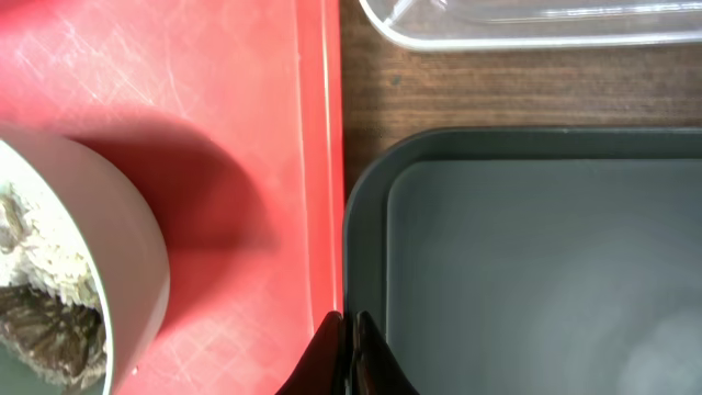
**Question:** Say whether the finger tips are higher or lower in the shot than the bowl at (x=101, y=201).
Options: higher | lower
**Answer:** lower

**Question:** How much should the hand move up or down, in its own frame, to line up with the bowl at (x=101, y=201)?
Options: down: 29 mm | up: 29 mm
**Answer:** up: 29 mm

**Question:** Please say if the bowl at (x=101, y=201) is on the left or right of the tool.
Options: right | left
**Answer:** left

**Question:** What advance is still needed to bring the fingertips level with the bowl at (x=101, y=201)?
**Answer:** 16 mm.

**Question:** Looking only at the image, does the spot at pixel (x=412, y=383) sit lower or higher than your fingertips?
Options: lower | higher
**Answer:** lower

